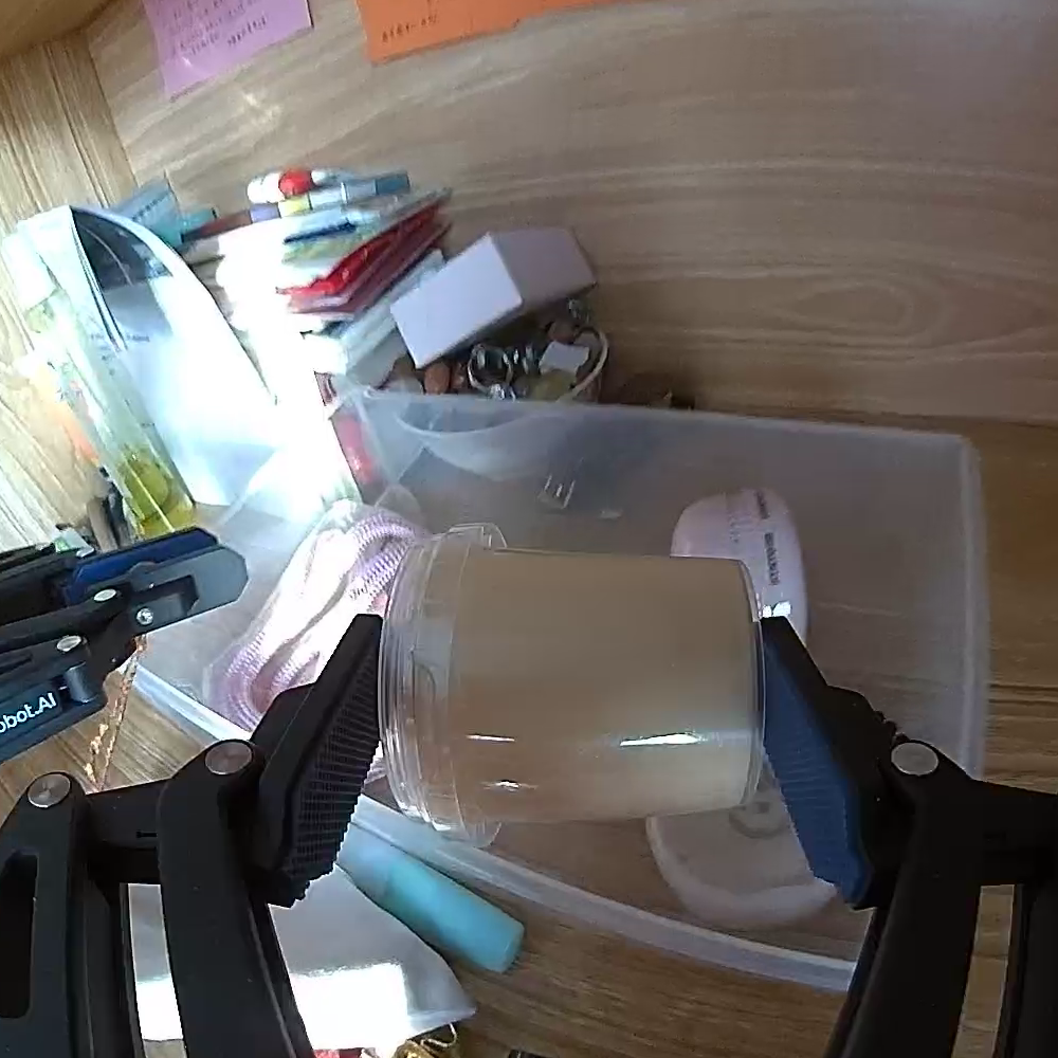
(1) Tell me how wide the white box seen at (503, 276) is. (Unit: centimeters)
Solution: 3.7 cm
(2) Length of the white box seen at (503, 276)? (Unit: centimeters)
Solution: 9.8 cm
